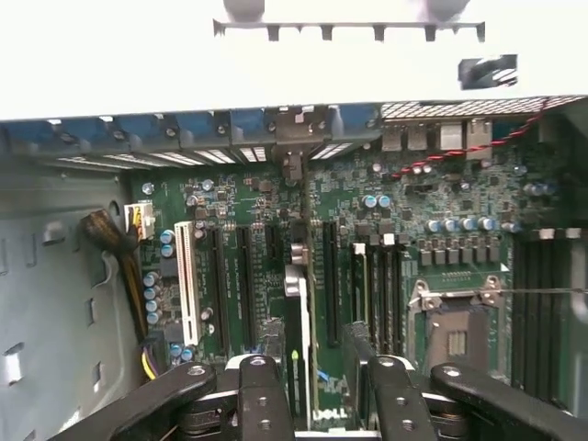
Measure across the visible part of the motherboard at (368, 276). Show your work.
Physical size: about 27.7 cm
Edge pixels: (146, 313), (513, 253)
Size in pixels = sqrt((513 - 146)^2 + (313 - 253)^2) = 372 px
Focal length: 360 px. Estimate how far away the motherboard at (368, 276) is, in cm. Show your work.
Distance = focal length * physical size / size in pixels = 360 * 27.7 / 372 = 26.8 cm
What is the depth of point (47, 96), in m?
0.104
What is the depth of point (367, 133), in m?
0.150
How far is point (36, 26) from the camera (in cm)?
10.2
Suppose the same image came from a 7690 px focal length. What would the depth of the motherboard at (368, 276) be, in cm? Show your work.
Distance = focal length * physical size / size in pixels = 7690 * 27.7 / 372 = 572.6 cm
